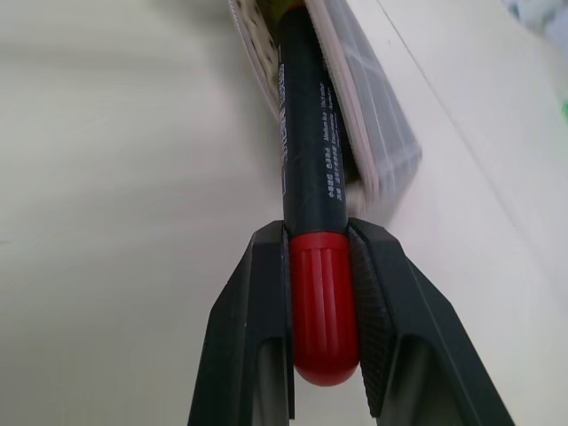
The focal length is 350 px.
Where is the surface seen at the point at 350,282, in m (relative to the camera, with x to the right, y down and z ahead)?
(0.016, 0.016, 0.081)

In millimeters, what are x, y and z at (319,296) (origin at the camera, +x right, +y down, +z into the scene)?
(9, 18, 77)

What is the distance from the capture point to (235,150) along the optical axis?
16.0 cm

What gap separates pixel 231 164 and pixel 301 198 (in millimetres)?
70

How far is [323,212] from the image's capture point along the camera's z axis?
0.292ft

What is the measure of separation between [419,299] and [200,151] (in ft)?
0.37

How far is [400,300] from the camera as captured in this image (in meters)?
0.06

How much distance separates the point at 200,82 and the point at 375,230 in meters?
0.12

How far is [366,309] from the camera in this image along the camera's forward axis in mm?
71

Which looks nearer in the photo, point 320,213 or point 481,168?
point 320,213

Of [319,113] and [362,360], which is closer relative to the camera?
[362,360]

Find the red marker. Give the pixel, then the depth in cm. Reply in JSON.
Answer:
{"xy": [305, 133], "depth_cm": 10.1}

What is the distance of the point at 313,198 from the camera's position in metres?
0.09

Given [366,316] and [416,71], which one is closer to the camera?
[366,316]

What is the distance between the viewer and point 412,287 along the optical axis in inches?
2.62

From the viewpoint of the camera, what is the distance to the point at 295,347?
0.248 ft

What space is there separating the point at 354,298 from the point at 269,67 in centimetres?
9.6

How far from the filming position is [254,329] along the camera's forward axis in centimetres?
6.1
